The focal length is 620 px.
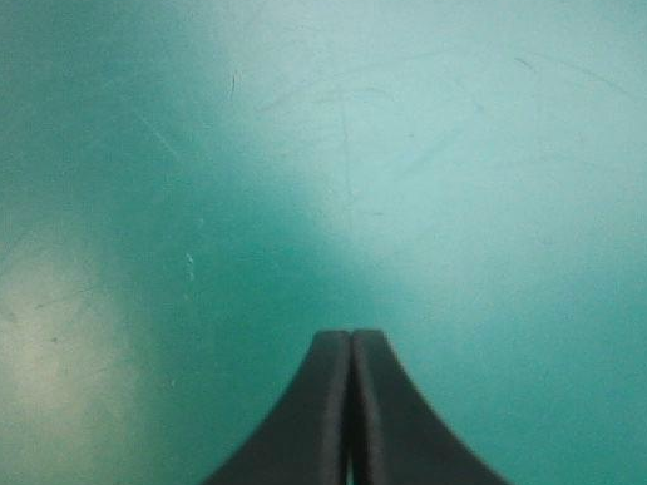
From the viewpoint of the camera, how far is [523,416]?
234 millimetres

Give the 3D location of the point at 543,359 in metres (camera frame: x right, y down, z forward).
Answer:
(0.083, 0.044, 0.234)

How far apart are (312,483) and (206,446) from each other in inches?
6.68

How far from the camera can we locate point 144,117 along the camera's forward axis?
222 millimetres

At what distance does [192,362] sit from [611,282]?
6.27 inches

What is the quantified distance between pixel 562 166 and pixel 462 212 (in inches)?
1.71

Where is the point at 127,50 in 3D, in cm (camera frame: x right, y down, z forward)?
(-6.9, -6.8, 22.0)

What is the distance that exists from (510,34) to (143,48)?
5.38 inches

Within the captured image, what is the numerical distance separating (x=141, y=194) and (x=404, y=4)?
12.0 cm

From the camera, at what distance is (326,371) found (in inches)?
3.87

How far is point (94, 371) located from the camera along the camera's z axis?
225 millimetres

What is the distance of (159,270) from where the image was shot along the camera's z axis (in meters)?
0.225

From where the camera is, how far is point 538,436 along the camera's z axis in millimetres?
234

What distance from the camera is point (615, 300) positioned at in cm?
23.5

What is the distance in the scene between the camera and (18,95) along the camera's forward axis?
0.220 meters

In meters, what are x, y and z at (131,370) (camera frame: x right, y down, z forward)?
(-0.068, 0.045, 0.226)

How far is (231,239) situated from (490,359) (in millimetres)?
106

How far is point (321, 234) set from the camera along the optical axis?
0.743 feet
